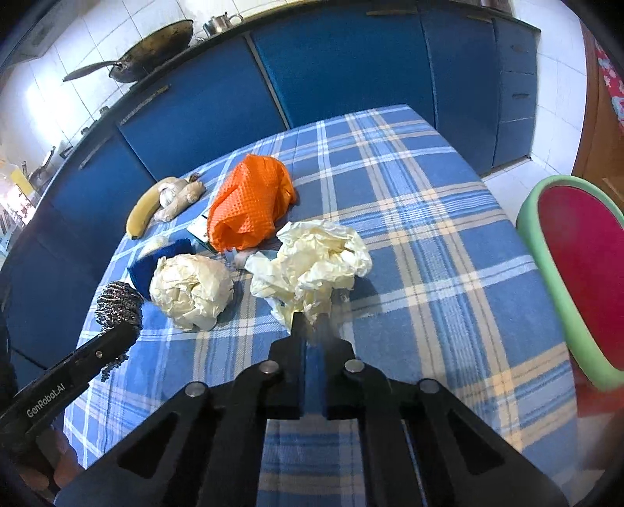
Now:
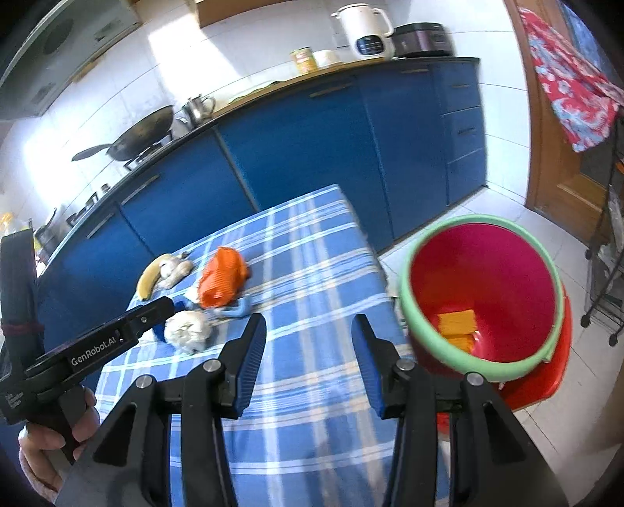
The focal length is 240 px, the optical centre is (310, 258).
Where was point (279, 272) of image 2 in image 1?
[350, 200]
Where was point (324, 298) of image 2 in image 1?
[441, 250]
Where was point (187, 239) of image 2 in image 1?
[199, 164]
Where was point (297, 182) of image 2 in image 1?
[341, 105]
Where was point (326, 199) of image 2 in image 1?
[400, 117]
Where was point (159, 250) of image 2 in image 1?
[163, 174]
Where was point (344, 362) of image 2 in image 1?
[492, 373]
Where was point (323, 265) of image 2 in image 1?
[426, 196]
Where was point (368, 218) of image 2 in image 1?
hidden
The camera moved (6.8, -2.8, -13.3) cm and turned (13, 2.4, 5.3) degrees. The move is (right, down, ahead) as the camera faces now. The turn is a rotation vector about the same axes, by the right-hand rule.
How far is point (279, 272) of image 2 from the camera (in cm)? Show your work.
Match in image 1: (350, 200)
Lens distortion: small
With the camera's turn undone = (350, 200) rotated by (-13, -2.4, -5.3) degrees = (336, 253)
Shift in x = 336 - 279 = 57 px
Pixels from centre = 336 - 310 = 26 px
Depth = (focal length × move right - pixels from centre × move ahead) / shift = (240 × 6.8 - 26 × (-13.3)) / 57 = (1632 - (-345.8)) / 57 = 1977.8 / 57 = 34.7 cm
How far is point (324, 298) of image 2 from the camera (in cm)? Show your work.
Match in image 1: (441, 250)
Lens distortion: too large to triangulate
Depth ≈ 28.1 cm
